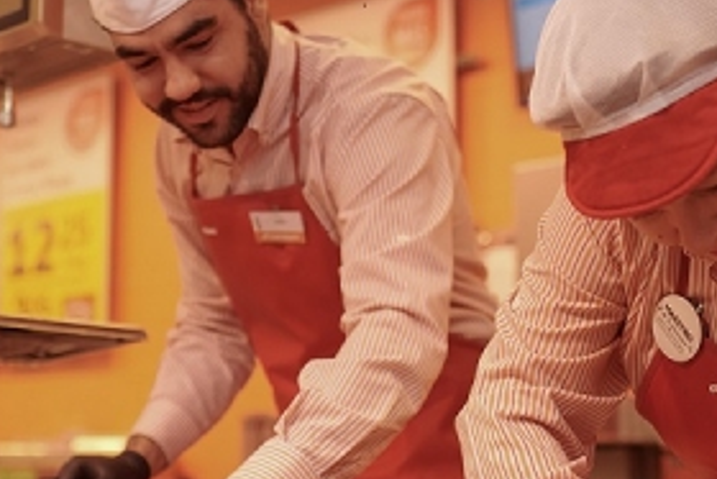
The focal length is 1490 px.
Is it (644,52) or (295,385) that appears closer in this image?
(644,52)

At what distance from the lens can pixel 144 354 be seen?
790cm

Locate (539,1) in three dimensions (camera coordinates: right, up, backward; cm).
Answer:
(75, 99, -626)

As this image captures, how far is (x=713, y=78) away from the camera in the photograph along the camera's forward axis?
1.74 metres

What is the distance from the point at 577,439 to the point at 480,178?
14.4ft

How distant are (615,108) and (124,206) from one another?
666 cm

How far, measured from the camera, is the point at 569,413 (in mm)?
2260

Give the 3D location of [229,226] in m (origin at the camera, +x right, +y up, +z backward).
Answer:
(-0.28, 0.03, -3.27)

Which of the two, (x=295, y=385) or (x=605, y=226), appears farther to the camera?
(x=295, y=385)

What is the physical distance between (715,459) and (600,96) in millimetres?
760

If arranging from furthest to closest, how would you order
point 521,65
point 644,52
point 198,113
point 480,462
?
point 521,65
point 198,113
point 480,462
point 644,52

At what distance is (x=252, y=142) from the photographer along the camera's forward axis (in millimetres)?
3175

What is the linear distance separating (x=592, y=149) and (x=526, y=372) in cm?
56

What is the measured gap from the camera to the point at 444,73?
21.9ft

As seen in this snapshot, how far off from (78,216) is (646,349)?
6.48 m

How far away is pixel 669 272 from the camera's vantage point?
2151 mm

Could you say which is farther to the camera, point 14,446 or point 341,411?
point 14,446

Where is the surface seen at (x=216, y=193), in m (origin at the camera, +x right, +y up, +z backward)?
(-0.31, 0.10, -3.30)

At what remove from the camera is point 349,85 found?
312 centimetres

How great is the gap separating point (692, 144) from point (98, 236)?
6764mm

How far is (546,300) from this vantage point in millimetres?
2270

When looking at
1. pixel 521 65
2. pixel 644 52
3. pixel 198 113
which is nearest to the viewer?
pixel 644 52

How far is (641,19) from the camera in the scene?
1752 mm
